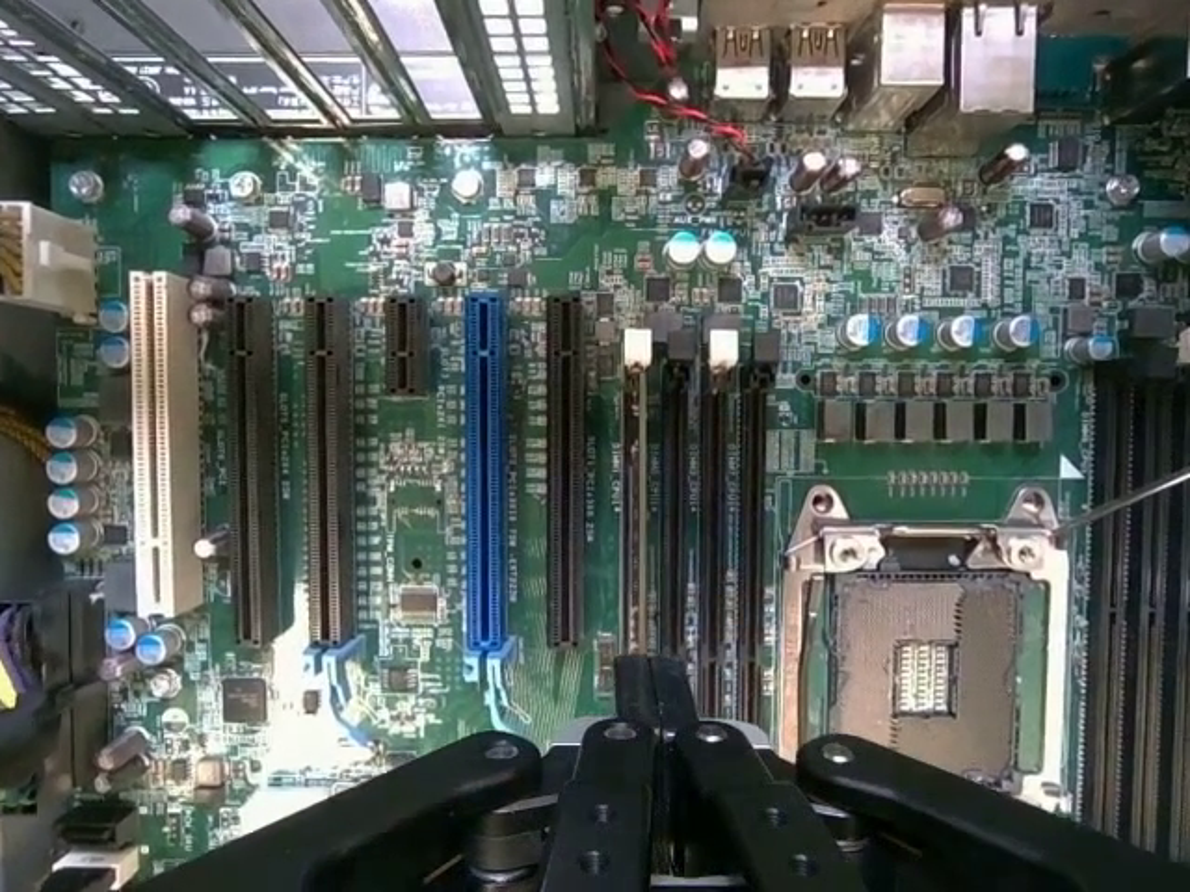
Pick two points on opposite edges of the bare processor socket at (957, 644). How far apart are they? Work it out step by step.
True size ≈ 7.7 cm
Opposite edges: (782, 639), (1067, 648)
Size in pixels = √((1067 - 782)² + (648 - 639)²) = 285 px
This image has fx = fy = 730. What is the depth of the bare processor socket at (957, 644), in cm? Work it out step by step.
Depth = focal length × true size / size in pixels = 730 × 7.7 / 285 = 19.7 cm
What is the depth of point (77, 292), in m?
0.18
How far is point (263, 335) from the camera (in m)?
0.19
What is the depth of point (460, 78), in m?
0.17
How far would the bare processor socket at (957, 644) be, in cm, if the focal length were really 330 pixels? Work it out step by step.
Depth = focal length × true size / size in pixels = 330 × 7.7 / 285 = 8.9 cm
